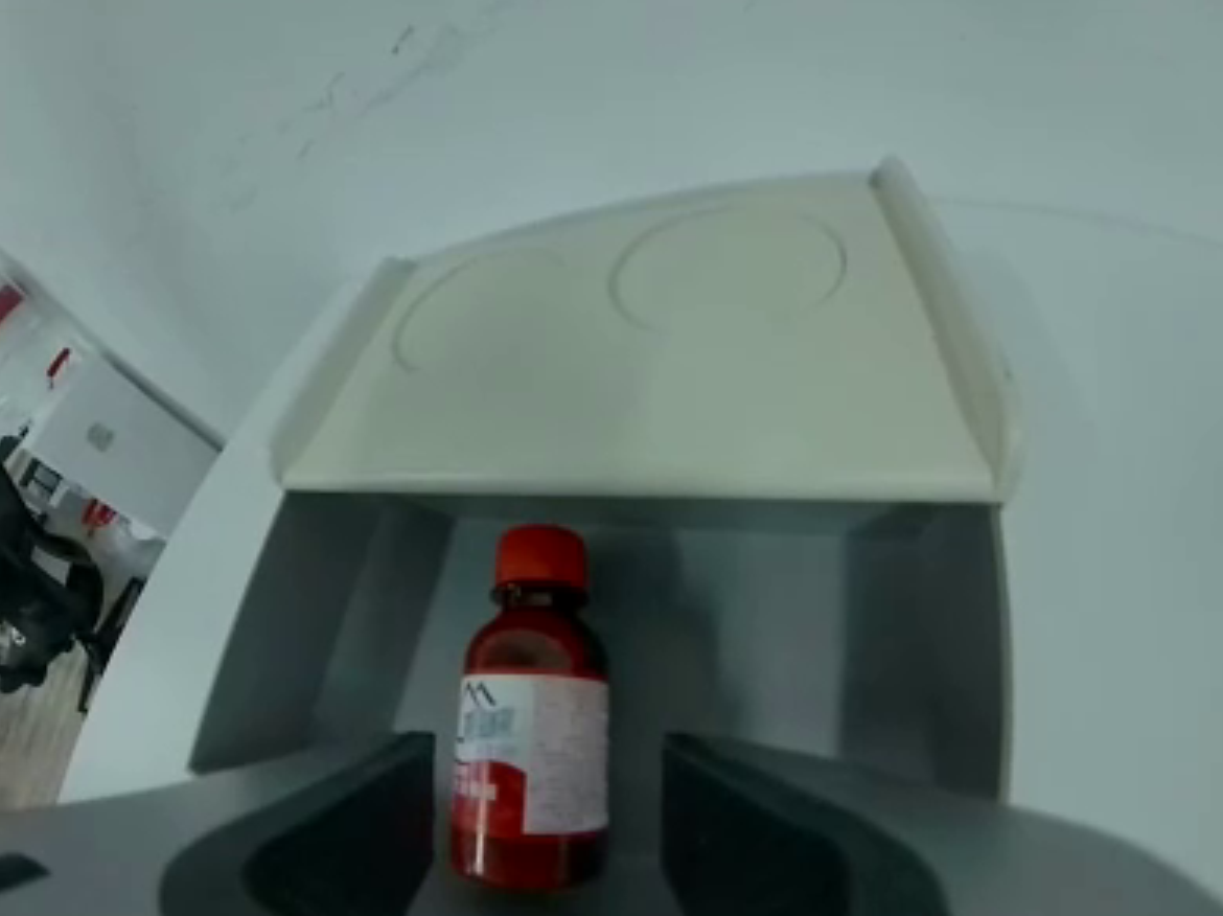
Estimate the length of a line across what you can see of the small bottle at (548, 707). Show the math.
Physical span ≈ 4.0 cm
Edges: (462, 707), (606, 707)
Span in the image = 606 - 462 = 144 px
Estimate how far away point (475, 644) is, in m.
0.139
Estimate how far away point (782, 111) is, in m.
0.204
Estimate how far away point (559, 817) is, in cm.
10.8
